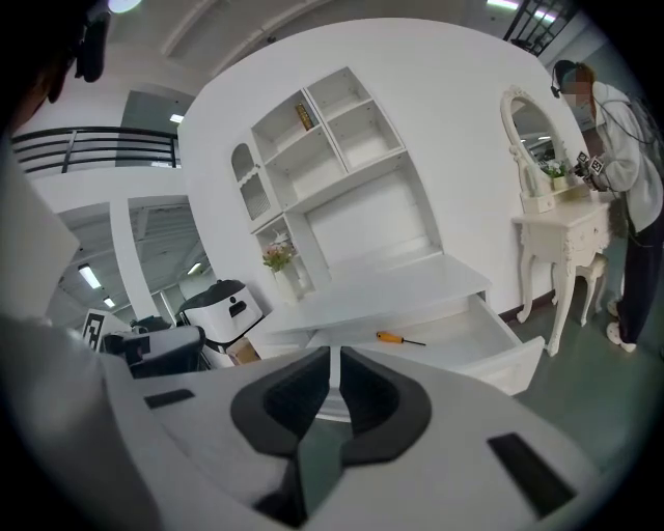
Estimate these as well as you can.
- Distance between the spot at <280, 238> and the screwdriver at <391, 337> please
Use a full sentence.
- The distance from the spot at <280, 238> to the screwdriver at <391, 337> is 0.792 m.
- Estimate depth: the spot at <435, 224>. Use a full sentence.
- The spot at <435, 224> has a depth from the camera of 0.650 m.
- Give the depth of the screwdriver at <391, 337> relative to the camera. Tell me briefly.
- The scene depth at the screwdriver at <391, 337> is 0.471 m.
- Distance from camera: which is greater, the spot at <439, 339> or the spot at <280, 238>? Use a full sentence.
- Of the two, the spot at <439, 339> and the spot at <280, 238>, the farther is the spot at <280, 238>.
- How far away from the viewer does the spot at <272, 196> sit? Use a full sentence.
- From where the picture was taken, the spot at <272, 196> is about 0.813 m away.
- Which is the far one, the spot at <386, 188> or the spot at <341, 160>? Use a full sentence.
- Between the spot at <386, 188> and the spot at <341, 160>, the one lying at greater depth is the spot at <386, 188>.
